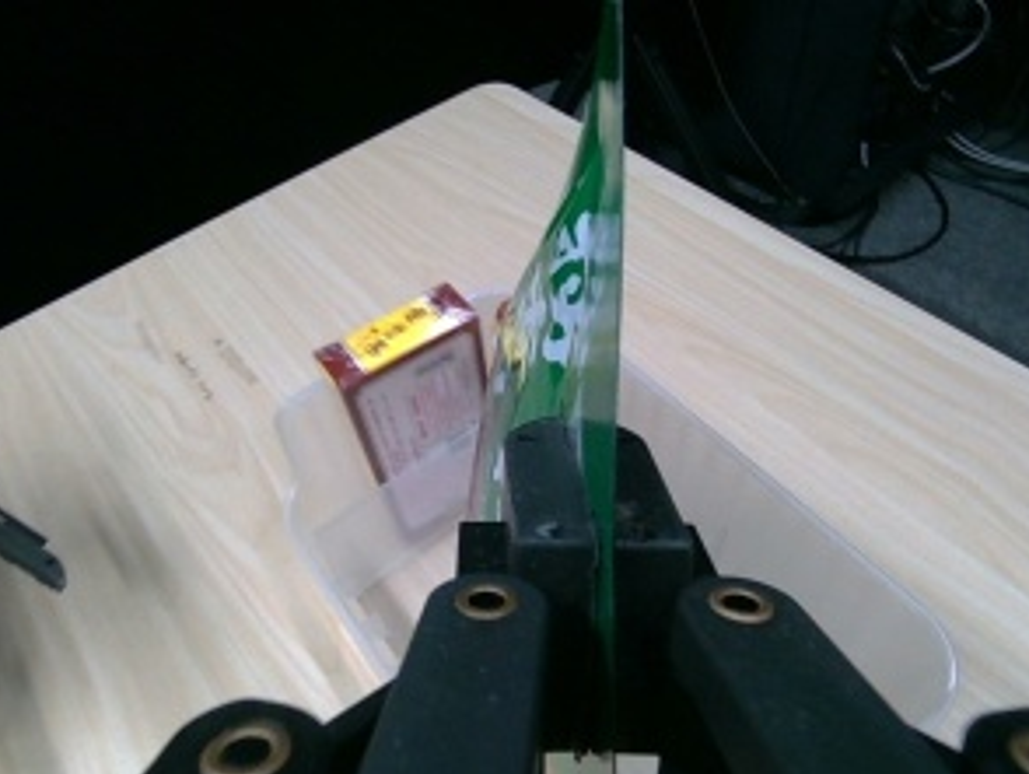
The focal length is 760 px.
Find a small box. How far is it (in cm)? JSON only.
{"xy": [404, 365], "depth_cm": 27.7}
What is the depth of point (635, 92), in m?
1.467
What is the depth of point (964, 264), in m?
1.380
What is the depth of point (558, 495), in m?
0.086
